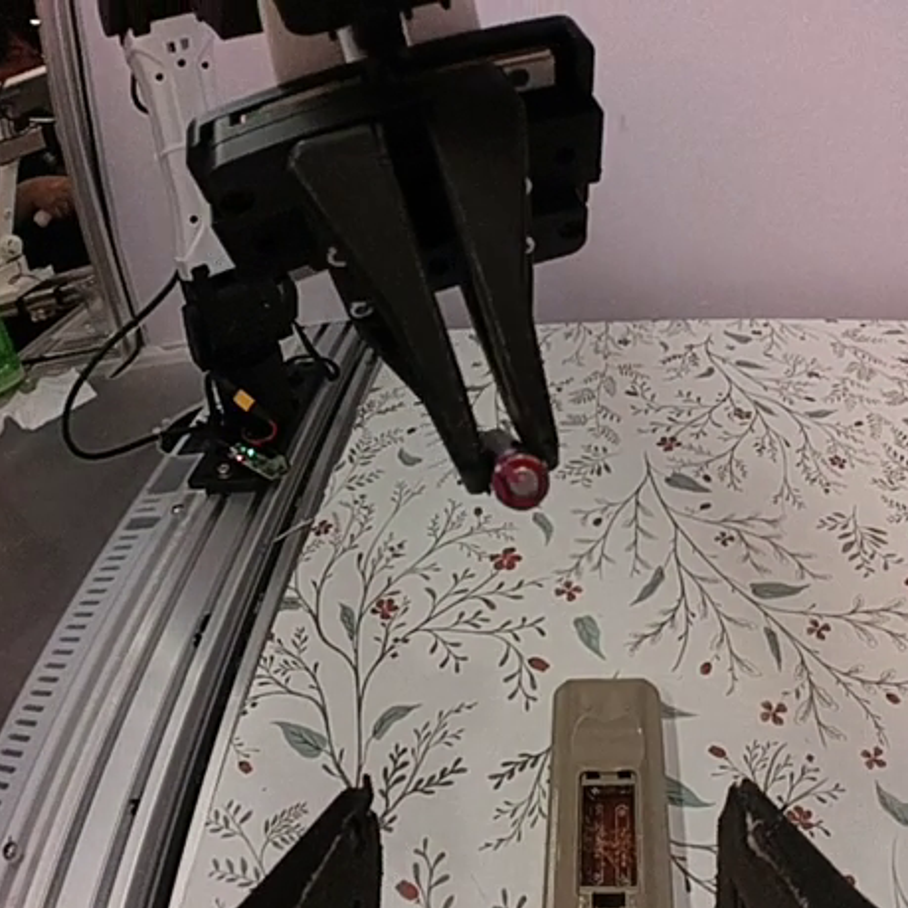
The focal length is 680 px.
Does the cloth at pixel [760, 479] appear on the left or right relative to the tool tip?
Right.
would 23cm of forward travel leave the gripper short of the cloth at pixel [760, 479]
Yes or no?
Yes.
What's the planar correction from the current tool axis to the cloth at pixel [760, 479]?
Right: 15.4cm and down: 10.8cm.
